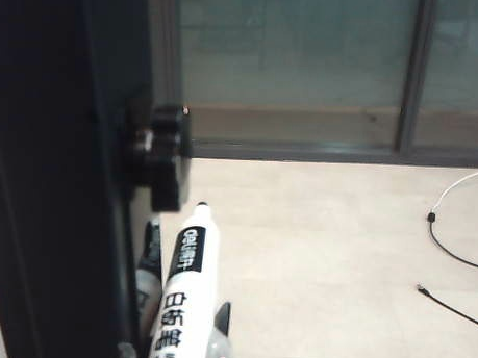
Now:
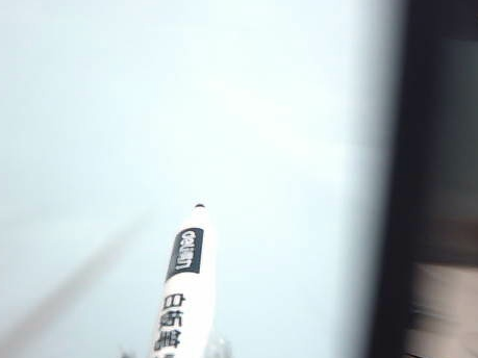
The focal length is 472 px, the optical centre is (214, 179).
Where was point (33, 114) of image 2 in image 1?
out of view
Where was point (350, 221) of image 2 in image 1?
out of view
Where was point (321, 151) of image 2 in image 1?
out of view
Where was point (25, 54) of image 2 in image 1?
out of view
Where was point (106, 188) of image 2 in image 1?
out of view
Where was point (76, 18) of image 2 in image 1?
out of view
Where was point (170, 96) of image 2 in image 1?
out of view
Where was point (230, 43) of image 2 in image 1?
out of view
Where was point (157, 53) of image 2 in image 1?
out of view
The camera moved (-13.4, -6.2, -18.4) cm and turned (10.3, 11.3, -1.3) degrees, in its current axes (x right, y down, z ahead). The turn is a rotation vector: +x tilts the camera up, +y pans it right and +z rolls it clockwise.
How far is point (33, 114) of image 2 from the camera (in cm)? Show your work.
Same point in image 1: out of view, so can't triangulate
Depth by eye ≈ 23.6 cm
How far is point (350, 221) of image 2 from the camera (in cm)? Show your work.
Same point in image 1: out of view, so can't triangulate
Depth by eye ≈ 25.2 cm
